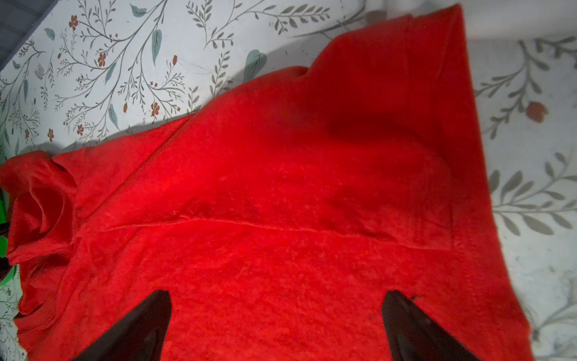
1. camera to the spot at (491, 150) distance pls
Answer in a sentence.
It's 0.129 metres away.
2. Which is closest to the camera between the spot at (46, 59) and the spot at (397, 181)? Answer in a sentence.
The spot at (397, 181) is closer.
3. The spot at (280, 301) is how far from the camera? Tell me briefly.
Somewhere near 0.179 metres.
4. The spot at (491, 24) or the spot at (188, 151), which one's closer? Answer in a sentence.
Pretty sure it's the spot at (491, 24).
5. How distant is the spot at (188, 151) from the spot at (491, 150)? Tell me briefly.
About 0.206 metres.
